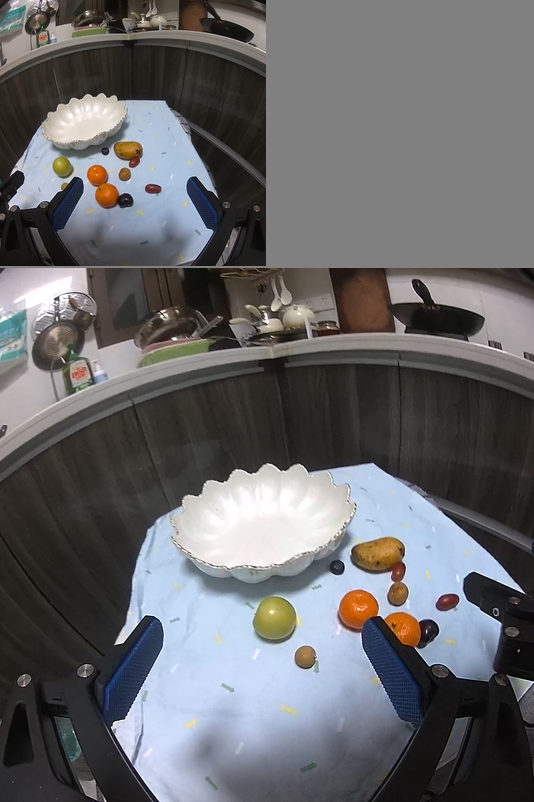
Camera-to-green apple at (x=274, y=619) range in cm?
Answer: 24.6
Depth reading at the yellow mango at (x=378, y=553) in cm?
Answer: 30.8
Give me the difference in range between the blueberry at (x=338, y=566) and the small brown fruit at (x=305, y=657), the first being farther. Report lengths in cm.
Answer: 10.4
What's the depth to the blue tablecloth at (x=223, y=698) in cm?
Answer: 21.3
I need the depth offset of the spot at (x=448, y=470) relative to the spot at (x=333, y=672), please. Report lengths in cm.
Answer: 23.9
Need to know the nearer one: the spot at (x=260, y=614) or the spot at (x=398, y=475).
Answer: spot at (x=260, y=614)
What's the camera's distance to the spot at (x=279, y=357) in cm?
Answer: 59.6
So which is further, the spot at (x=353, y=531) or the spot at (x=424, y=433)?
Answer: spot at (x=424, y=433)
